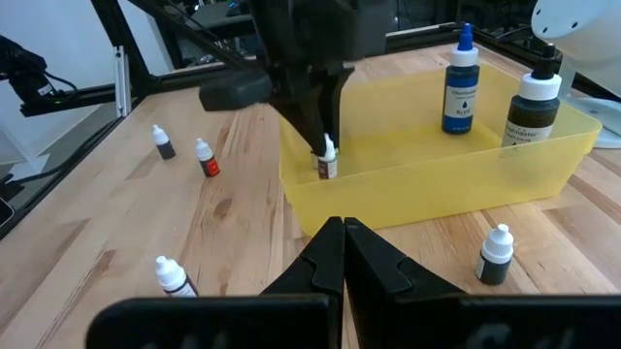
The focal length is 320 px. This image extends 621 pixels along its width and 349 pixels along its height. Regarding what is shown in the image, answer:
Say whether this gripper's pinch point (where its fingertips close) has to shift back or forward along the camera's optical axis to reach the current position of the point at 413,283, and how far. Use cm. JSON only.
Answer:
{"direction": "back", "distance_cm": 4.8}

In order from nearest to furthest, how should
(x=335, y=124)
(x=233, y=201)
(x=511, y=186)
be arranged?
(x=511, y=186), (x=335, y=124), (x=233, y=201)

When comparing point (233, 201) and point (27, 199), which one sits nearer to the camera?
point (233, 201)

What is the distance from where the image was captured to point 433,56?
643 mm

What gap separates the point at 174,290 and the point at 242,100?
144 millimetres

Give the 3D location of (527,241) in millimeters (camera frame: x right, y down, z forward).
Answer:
(165, 51, 241)

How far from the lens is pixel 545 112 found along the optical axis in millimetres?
251

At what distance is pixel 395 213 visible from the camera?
0.874 feet

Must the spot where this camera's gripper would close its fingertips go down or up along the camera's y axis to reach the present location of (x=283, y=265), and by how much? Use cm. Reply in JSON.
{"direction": "down", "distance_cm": 5.6}

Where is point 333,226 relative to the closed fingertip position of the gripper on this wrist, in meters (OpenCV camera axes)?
(-0.004, -0.003, -0.013)

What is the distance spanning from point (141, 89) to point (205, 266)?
1.926 feet

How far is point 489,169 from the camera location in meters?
0.245

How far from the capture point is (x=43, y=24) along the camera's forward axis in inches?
34.61

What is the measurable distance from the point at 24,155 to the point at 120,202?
0.303 m

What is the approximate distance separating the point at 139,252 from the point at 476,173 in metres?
0.312

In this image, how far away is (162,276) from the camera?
221 millimetres

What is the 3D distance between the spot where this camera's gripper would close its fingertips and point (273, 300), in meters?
0.076

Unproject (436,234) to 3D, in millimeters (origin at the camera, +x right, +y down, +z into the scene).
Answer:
(102, 48, 261)

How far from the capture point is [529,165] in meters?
0.246

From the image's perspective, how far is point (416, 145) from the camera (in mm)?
375

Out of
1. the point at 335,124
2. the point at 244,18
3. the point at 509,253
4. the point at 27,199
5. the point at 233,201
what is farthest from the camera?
the point at 244,18

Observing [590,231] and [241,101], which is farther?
[590,231]

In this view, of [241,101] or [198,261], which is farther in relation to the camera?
[198,261]

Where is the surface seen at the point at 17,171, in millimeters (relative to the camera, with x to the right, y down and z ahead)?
(-453, -7, 482)

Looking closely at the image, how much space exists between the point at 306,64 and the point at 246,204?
15.8cm

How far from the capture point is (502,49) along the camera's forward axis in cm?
59.8

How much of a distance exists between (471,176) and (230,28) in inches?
42.04
